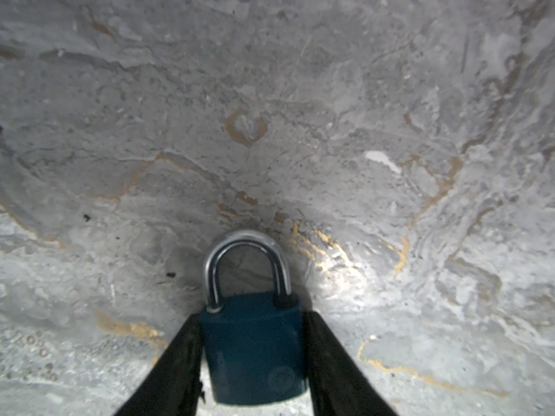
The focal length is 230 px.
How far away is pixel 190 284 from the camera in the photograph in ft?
0.302

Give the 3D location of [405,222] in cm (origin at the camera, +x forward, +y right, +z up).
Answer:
(9.5, 4.8, -0.5)

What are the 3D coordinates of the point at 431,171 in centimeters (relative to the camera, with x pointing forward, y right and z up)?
(9.1, 5.5, 1.3)

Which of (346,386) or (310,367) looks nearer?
(346,386)

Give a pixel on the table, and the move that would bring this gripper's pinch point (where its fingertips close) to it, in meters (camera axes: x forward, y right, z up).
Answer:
[142, 144], offset (-0.018, -0.038, 0.067)

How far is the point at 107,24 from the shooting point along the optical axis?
69 mm

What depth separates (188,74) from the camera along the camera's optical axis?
75mm

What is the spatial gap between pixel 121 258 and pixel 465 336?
144 millimetres

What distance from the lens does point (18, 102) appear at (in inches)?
2.79

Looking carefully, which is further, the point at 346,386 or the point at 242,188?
the point at 242,188

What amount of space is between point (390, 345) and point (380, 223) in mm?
51

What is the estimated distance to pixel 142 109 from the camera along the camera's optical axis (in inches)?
2.98

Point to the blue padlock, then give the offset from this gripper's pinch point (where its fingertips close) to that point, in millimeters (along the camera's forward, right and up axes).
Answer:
(253, 346), offset (-13, 2, 1)

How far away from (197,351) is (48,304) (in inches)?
2.58

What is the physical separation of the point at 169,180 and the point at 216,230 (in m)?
0.025

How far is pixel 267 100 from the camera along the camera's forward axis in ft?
0.260

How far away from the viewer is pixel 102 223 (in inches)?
3.27

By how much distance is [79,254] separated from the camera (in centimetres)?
8.5
